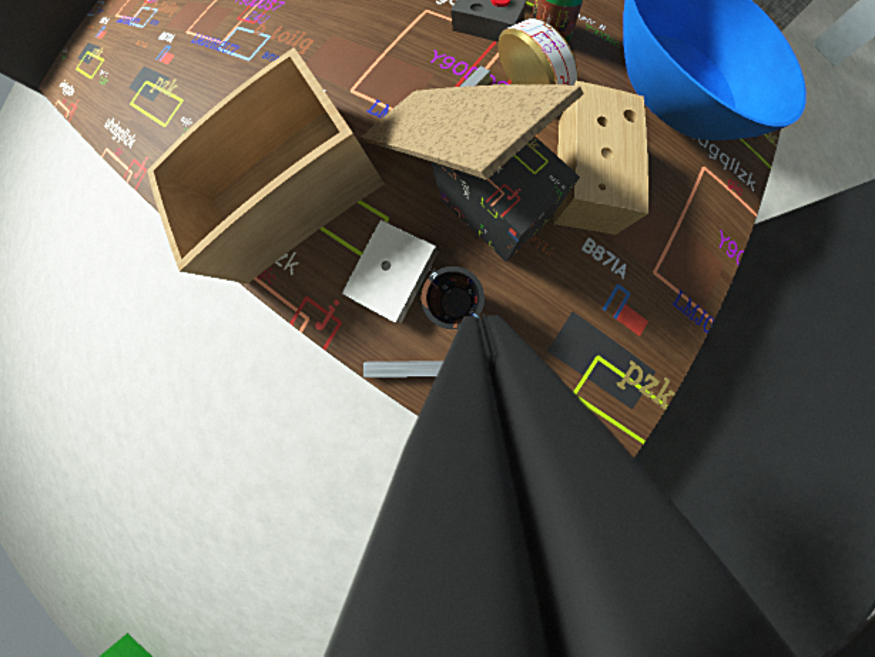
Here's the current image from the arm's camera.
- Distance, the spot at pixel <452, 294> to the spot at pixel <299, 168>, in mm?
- 169 mm
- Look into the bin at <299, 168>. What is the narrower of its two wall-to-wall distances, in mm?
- 104 mm
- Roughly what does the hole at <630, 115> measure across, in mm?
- 13 mm
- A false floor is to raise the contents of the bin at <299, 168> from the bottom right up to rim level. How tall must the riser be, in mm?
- 100 mm
